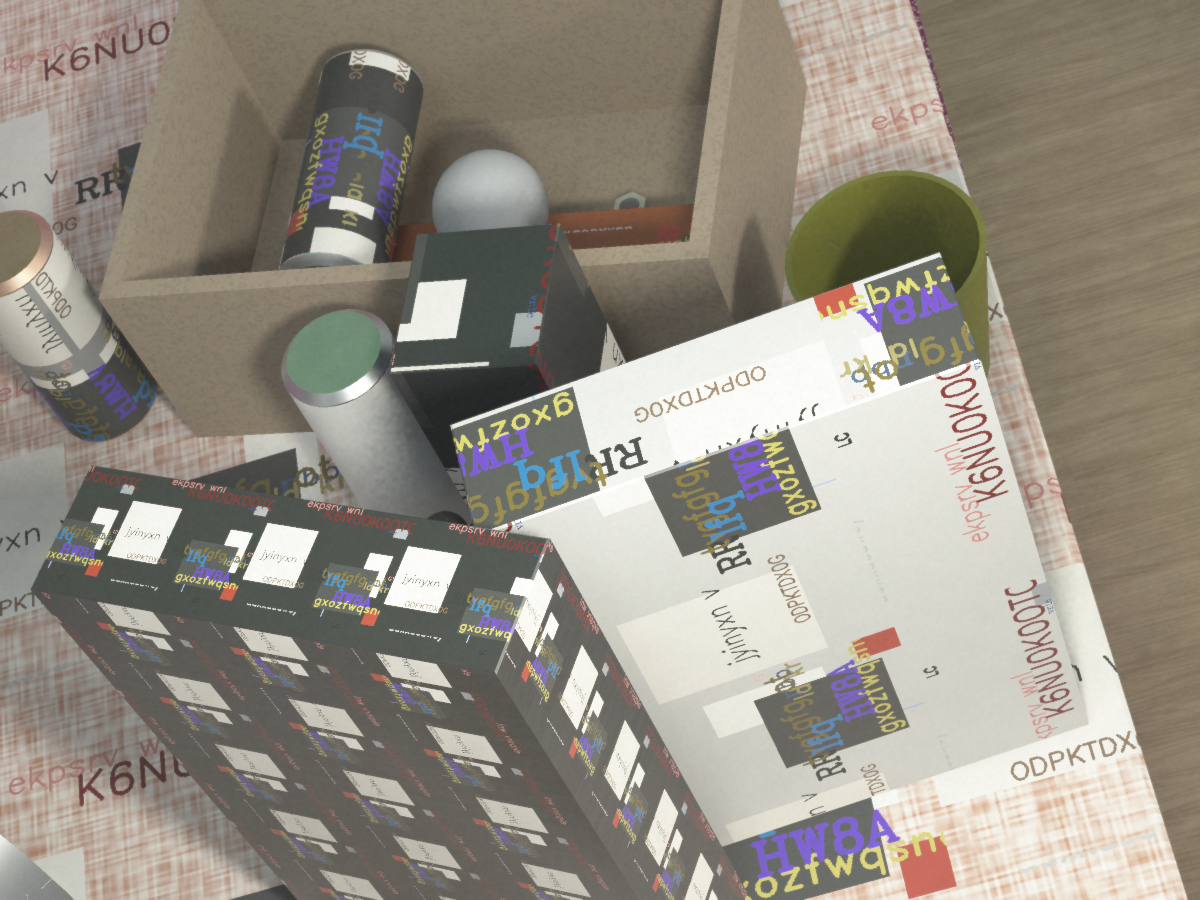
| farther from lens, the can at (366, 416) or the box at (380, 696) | The can. |
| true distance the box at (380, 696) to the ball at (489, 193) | 40.0 cm. |
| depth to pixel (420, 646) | 97.0 cm. |
